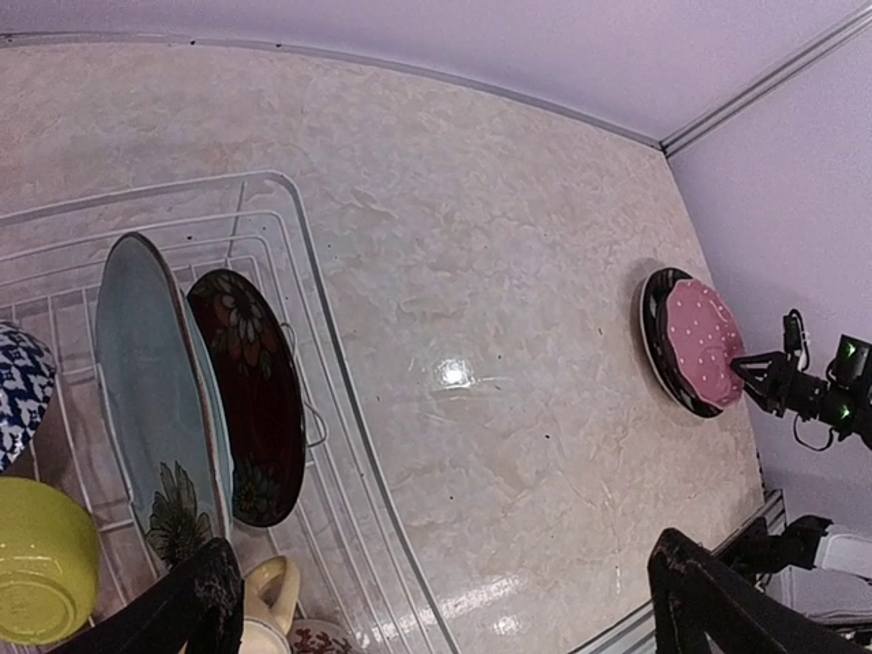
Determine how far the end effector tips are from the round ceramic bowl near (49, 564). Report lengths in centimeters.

roughly 22.4 centimeters

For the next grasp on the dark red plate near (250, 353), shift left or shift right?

left

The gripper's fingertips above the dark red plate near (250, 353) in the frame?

no

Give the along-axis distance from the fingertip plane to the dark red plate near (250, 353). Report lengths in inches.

roughly 6.8 inches

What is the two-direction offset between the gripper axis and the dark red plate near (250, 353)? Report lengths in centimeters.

left: 11.1 centimeters, then down: 4.5 centimeters

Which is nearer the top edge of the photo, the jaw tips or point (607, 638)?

the jaw tips

